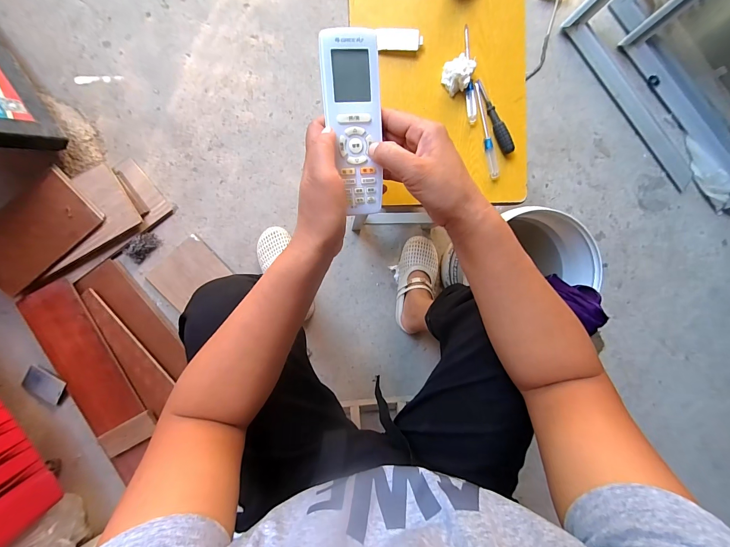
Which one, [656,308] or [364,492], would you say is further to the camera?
[656,308]

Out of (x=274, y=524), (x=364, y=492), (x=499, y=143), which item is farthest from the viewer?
(x=499, y=143)

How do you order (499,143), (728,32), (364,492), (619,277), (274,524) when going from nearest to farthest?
1. (274,524)
2. (364,492)
3. (499,143)
4. (619,277)
5. (728,32)

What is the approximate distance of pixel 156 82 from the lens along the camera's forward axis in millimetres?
789

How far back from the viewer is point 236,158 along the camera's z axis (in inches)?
31.94

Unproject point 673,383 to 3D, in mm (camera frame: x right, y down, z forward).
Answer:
(914, 326, 913)

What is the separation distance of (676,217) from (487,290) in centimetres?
97.7

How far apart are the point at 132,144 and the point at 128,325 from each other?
46.4cm

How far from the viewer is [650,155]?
0.86 m

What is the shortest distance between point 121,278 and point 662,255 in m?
1.49

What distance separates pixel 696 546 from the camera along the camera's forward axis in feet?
0.53

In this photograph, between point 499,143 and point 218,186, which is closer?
point 499,143

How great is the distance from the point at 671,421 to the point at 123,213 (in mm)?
1647

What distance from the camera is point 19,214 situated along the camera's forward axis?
71.4cm

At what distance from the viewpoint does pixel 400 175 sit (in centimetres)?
26.9

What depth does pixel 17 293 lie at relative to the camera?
2.433 feet

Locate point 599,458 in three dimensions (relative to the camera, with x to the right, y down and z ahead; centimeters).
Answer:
(17.6, 13.9, 23.1)

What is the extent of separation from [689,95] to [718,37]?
0.47 meters

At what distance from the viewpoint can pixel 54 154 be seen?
0.74 m

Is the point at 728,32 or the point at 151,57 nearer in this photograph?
the point at 151,57

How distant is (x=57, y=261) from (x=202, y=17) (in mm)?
707

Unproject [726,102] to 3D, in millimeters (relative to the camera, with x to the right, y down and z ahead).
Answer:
(973, -460, 831)

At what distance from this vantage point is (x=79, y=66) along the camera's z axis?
769 mm
